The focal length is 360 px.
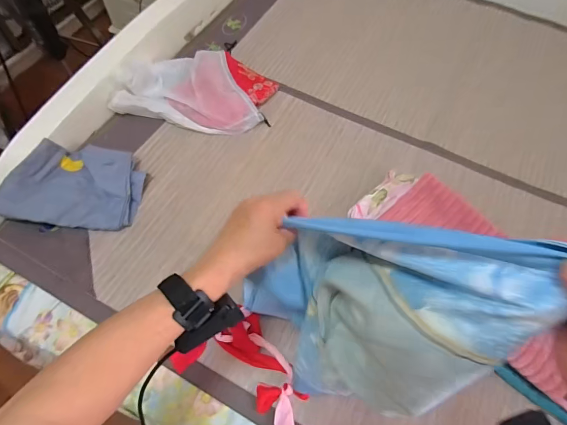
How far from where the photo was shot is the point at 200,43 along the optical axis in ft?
3.484

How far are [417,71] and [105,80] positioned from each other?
2.754 ft

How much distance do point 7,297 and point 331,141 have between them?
0.784 meters

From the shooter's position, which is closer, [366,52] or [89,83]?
[89,83]

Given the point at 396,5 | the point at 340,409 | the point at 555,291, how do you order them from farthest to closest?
the point at 396,5
the point at 340,409
the point at 555,291

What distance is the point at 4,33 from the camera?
1501mm

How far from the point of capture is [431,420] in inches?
24.73

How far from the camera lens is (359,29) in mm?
1125

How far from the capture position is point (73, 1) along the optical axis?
4.840 feet

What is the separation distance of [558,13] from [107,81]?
1.519 meters

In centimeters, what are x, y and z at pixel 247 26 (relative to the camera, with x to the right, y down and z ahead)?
(-11.2, -58.2, 111.7)

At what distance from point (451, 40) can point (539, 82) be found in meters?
0.285

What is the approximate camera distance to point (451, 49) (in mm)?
1095

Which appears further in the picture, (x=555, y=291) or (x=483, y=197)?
(x=483, y=197)

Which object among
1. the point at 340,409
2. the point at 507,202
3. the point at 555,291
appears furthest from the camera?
the point at 507,202

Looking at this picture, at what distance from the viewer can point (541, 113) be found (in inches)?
39.84

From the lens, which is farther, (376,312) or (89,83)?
(89,83)

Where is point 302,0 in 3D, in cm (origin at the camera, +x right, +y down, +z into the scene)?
(6.1, -69.6, 117.6)

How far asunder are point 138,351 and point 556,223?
887 mm

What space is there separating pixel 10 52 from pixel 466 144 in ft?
6.094

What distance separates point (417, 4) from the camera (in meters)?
1.220

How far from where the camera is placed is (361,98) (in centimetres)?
100.1

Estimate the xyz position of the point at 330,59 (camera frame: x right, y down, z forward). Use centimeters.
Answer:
(14.0, -45.6, 106.8)
